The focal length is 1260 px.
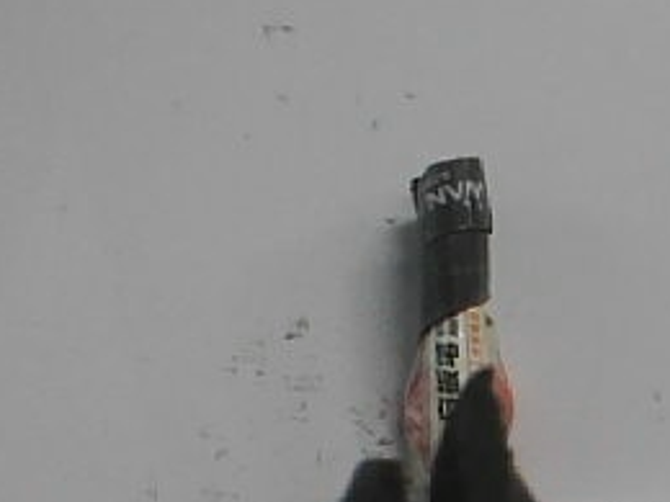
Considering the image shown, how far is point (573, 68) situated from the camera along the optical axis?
36.9 cm

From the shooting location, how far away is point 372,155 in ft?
1.205

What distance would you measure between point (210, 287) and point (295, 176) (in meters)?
0.040

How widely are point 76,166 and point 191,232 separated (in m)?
0.040

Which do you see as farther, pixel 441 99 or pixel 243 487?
pixel 441 99

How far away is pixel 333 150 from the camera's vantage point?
369 millimetres

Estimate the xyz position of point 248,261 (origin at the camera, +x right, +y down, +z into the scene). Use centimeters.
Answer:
(-2.4, 0.3, 36.2)

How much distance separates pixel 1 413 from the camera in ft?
1.170

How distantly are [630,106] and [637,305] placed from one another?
5.9 centimetres

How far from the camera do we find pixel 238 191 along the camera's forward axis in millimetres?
368

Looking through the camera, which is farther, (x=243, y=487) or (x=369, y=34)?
(x=369, y=34)

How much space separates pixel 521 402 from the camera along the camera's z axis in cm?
34.5

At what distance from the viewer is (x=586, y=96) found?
0.366 meters

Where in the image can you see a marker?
[452,279]

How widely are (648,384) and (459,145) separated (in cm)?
8.7

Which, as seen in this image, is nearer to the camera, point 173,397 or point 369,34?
point 173,397

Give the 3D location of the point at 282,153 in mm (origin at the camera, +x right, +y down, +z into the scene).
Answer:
(-15, -28, 370)

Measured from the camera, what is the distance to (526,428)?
0.344 meters
